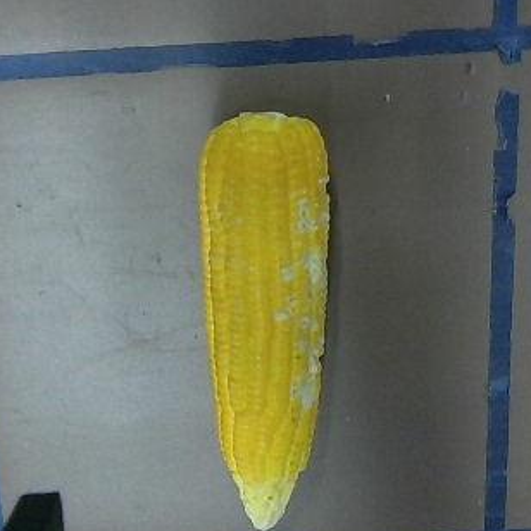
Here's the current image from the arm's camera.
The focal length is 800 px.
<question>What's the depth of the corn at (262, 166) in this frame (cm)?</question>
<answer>29.3 cm.</answer>
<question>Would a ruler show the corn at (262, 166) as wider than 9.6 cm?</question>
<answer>No.</answer>
